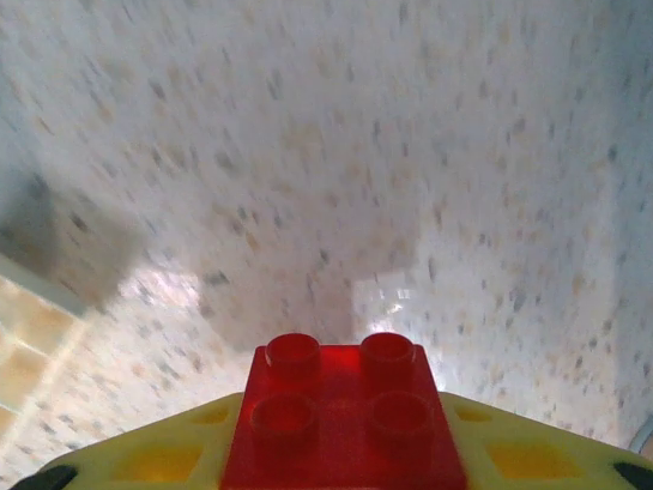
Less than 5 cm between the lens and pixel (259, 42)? Nope.
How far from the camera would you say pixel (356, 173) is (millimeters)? 111 mm.
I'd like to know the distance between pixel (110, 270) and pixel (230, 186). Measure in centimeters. 3.6 cm.
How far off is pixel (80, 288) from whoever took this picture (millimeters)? 115 mm.
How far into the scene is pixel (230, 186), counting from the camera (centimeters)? 11.0 cm.
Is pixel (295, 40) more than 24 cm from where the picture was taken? Nope.
